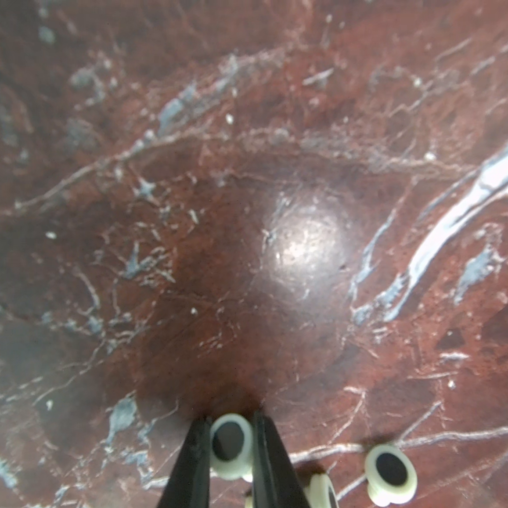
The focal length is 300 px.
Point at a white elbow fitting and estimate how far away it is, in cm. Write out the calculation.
Location: (390, 470)
Edges: (367, 477), (415, 471)
Apparent size = √((415 − 367)² + (477 − 471)²) = 48 px
True size ≈ 1.6 cm
Distance from the camera = focal length × true size / apparent size = 300 × 1.6 / 48 = 10.0 cm
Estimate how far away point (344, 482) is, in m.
0.12
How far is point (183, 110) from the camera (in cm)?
6.2
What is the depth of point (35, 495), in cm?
10.1
